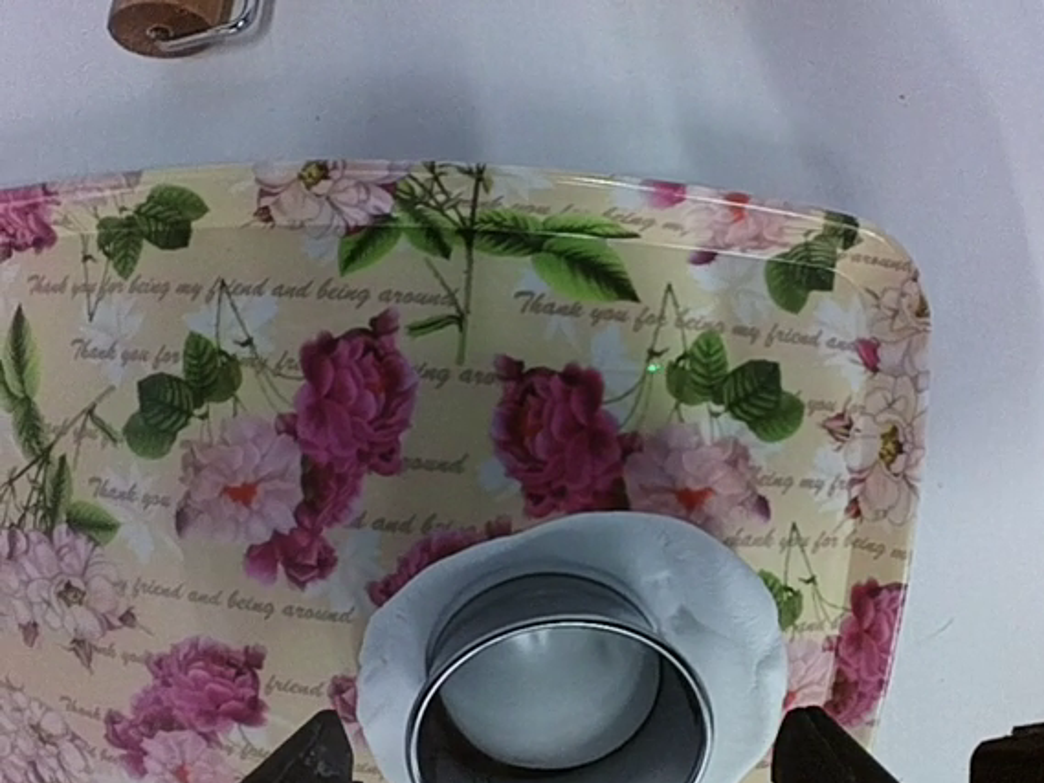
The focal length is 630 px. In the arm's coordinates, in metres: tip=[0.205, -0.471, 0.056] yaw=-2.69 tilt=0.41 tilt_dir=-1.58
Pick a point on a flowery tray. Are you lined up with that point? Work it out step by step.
Flowery tray: pixel (299, 380)
Where the gripper would land: (536, 641)
Error right in the image ≈ -0.052 m
Error up in the image ≈ 0.060 m
Image right, in the arm's axes = (cos(yaw), sin(yaw)) = (cos(-2.69), sin(-2.69)) = (-0.900, -0.436)
Image up, in the arm's axes = (-sin(yaw), cos(yaw)) = (0.436, -0.900)
Move = error right × image right + error up × image up = -0.052 × (-0.900, -0.436) + 0.060 × (0.436, -0.900) = (0.073, -0.031) m
Goal = tip + move = (0.205, -0.471) + (0.073, -0.031) = (0.278, -0.502) m
Distance to move = √(0.073² + (-0.031)²) = 0.079 m
Lined up (within 0.02 m)? 0.079 ≥ 0.02, so no
